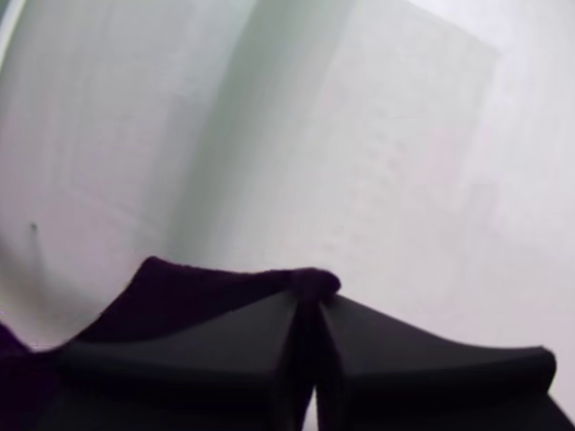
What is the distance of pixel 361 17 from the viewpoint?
423 mm

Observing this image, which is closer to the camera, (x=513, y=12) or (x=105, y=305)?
(x=513, y=12)

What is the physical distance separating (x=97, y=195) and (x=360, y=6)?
1.576 ft

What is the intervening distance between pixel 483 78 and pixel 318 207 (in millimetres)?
311

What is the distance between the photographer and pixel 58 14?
0.43m

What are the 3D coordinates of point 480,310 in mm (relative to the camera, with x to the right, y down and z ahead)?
(307, 155, 487)

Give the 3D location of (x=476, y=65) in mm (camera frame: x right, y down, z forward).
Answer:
(273, -217, 422)

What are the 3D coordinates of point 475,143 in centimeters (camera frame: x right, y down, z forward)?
(26.8, -10.2, 44.3)

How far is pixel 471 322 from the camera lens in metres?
0.49

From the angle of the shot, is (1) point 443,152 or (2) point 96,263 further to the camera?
(2) point 96,263

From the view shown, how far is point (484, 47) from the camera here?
415 mm

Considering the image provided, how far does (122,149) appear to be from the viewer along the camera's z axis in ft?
1.56

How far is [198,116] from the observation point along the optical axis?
0.46 metres

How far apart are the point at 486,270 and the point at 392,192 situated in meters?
0.20

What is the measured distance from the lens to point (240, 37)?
437 millimetres

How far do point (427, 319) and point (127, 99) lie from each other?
1.845 ft

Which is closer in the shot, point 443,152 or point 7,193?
point 443,152

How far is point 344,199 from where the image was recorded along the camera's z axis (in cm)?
47.1

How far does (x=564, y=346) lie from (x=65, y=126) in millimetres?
977

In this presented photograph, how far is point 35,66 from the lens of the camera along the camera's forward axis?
0.45 metres

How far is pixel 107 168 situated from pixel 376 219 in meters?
0.40
